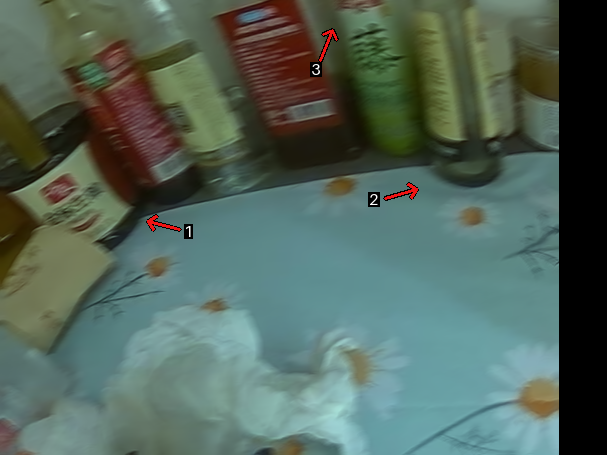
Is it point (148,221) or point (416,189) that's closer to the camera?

point (416,189)

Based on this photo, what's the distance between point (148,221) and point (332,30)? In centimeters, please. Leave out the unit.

22.1

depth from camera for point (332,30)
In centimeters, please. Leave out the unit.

32.6

